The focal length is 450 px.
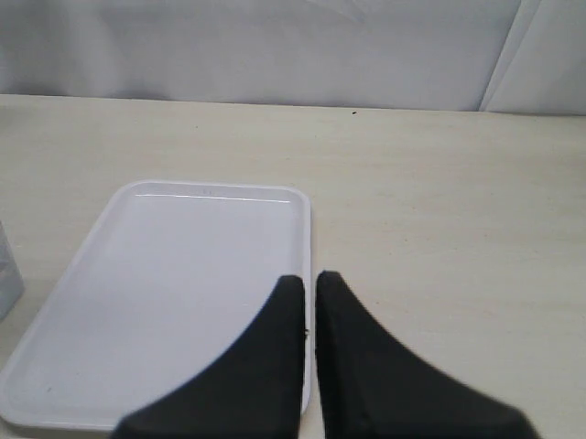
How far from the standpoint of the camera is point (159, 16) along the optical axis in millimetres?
616

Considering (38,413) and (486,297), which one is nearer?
(38,413)

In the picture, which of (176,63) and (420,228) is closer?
(420,228)

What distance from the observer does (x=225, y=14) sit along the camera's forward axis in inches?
23.91

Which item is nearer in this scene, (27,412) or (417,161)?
(27,412)

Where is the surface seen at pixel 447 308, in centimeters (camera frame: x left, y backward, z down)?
(-12.4, -36.1, 8.5)

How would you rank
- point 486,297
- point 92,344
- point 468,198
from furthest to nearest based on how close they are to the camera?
point 468,198 > point 486,297 > point 92,344

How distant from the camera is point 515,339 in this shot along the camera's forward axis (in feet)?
1.11

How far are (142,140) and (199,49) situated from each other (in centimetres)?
16.0

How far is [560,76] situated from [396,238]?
0.40 m

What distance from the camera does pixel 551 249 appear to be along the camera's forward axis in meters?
0.43

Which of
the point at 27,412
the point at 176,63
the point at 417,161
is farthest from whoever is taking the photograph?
the point at 176,63

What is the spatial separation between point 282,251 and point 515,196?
27.4cm

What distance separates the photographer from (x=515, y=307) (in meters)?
0.37

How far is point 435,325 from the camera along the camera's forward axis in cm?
34.8

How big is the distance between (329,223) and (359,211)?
0.127ft

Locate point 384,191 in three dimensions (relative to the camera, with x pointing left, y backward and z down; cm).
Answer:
(-10.2, -50.0, -1.2)

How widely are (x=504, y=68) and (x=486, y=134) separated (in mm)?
96

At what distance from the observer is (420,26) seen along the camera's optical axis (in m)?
0.60

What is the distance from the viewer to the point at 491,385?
30.7 cm

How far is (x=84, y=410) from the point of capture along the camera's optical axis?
285mm

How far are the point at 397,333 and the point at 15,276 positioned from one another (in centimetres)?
29.6

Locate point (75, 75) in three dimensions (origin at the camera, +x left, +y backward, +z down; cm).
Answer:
(32.2, -67.8, -18.9)
